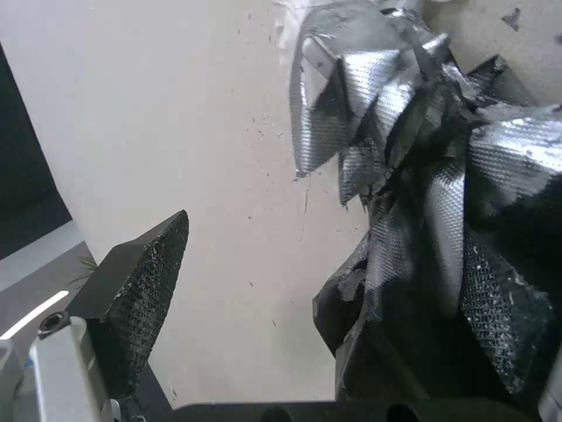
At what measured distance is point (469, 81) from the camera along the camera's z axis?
0.359ft

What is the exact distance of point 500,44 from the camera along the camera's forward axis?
10.6 centimetres

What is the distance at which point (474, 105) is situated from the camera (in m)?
0.10

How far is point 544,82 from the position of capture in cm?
10.1

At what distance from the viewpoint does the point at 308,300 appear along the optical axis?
255 millimetres

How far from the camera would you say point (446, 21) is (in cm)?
11.5
